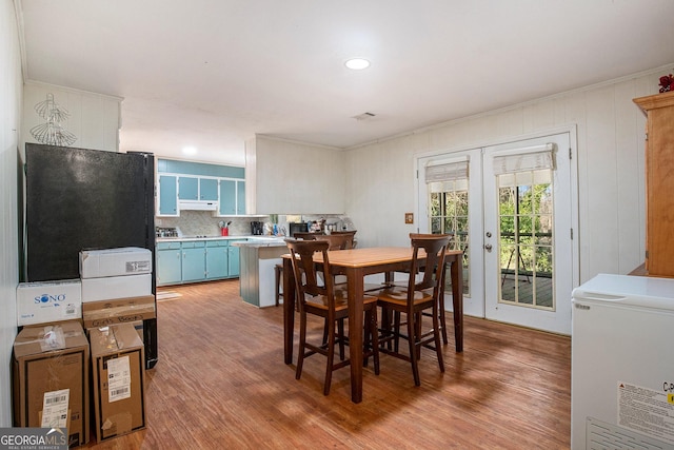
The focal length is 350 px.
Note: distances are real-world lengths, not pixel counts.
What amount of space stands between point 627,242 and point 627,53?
5.20 feet

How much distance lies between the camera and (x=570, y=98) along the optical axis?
3.44m

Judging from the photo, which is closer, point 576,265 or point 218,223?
point 576,265

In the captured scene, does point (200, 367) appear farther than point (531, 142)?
No

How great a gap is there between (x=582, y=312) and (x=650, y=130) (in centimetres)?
124

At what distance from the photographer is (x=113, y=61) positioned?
8.95 ft

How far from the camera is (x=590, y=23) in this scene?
7.39 feet

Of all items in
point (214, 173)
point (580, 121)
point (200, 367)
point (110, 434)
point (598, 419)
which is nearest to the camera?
point (598, 419)

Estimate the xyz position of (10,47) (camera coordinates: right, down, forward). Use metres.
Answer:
(-1.71, -0.92, 1.82)

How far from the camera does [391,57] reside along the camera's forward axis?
8.84ft

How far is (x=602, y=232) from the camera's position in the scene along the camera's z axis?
10.7 feet

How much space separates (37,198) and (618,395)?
3523mm

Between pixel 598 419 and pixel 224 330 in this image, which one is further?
pixel 224 330

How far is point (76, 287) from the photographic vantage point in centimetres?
219

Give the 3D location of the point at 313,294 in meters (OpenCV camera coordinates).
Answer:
(-0.17, 0.50, 2.51)

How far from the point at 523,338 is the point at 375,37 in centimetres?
309

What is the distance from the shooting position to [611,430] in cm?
155

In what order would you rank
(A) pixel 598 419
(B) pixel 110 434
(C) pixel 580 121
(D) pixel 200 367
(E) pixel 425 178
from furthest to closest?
(E) pixel 425 178
(C) pixel 580 121
(D) pixel 200 367
(B) pixel 110 434
(A) pixel 598 419

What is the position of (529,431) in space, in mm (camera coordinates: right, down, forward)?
(1070, 1149, 1936)

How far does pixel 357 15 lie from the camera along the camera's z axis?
214 centimetres

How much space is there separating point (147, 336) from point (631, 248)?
13.9ft

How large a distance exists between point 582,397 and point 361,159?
4604mm

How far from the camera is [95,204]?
8.62ft
